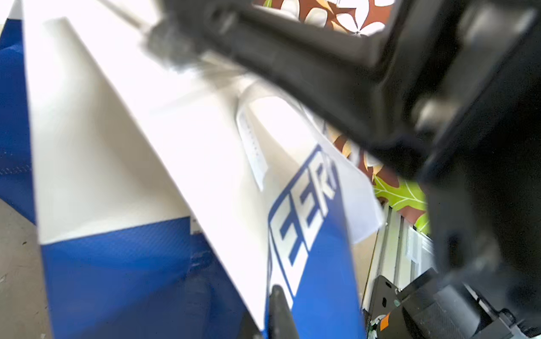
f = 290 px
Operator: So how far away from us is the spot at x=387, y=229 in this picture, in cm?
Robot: 58.0 centimetres.
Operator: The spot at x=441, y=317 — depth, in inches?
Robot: 11.9 inches.
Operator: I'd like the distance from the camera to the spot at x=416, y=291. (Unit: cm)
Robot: 32.2 centimetres.
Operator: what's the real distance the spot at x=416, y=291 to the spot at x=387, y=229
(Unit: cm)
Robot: 26.8 centimetres.
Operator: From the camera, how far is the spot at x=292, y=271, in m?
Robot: 0.108 metres.
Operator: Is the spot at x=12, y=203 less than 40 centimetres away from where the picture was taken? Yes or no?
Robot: Yes.
